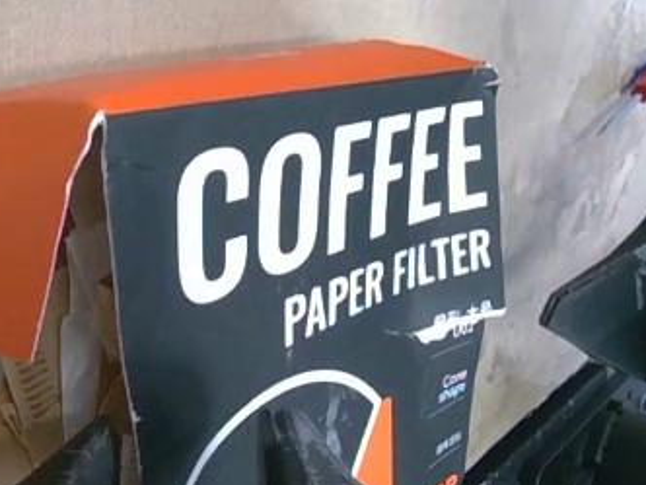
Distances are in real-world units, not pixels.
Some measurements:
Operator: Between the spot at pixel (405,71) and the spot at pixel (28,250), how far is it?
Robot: 10.0 cm
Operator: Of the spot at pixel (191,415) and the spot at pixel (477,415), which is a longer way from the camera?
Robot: the spot at pixel (477,415)
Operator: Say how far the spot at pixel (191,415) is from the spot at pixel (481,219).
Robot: 10.4 cm
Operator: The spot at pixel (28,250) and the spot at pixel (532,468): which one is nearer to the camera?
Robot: the spot at pixel (28,250)
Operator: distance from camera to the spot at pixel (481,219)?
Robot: 21.5 cm
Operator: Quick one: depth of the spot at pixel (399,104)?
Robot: 18.0 cm
